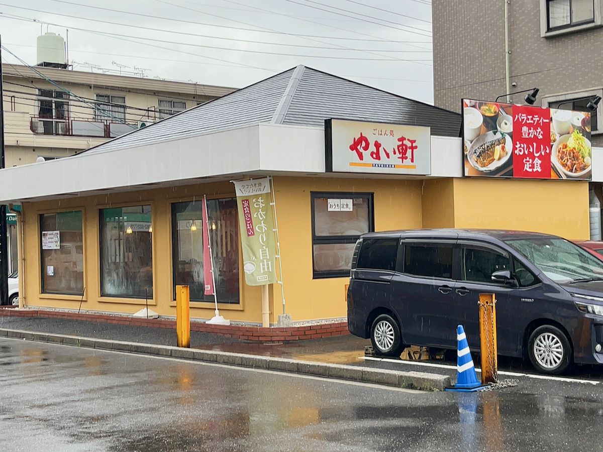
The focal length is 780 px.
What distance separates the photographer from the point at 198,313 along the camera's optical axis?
1627 centimetres

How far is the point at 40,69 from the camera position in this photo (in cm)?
3766

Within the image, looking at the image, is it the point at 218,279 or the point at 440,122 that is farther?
the point at 440,122

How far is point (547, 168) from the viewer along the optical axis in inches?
686

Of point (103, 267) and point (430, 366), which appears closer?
point (430, 366)

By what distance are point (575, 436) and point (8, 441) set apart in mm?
5061

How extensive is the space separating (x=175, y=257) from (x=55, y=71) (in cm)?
2475

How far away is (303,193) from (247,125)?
6.84 feet

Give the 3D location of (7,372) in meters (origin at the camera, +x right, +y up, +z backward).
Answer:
(-4.43, -2.22, -11.75)

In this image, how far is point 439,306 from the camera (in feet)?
35.8

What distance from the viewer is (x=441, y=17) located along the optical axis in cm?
2902

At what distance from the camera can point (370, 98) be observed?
61.8 feet

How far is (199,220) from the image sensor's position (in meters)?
16.5

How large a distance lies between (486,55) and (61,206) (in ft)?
51.8

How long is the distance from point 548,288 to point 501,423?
3001mm

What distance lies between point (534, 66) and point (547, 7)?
191 cm

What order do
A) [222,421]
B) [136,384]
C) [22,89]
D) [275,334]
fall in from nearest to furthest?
[222,421], [136,384], [275,334], [22,89]

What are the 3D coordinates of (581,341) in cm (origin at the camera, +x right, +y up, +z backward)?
(334, -138, -932)

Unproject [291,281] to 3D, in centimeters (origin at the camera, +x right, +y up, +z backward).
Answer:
(-19, -106, -1471)

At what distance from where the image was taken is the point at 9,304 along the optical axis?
24.7m

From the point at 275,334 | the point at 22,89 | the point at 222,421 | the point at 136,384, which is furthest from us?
the point at 22,89

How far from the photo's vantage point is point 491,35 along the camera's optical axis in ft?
90.2
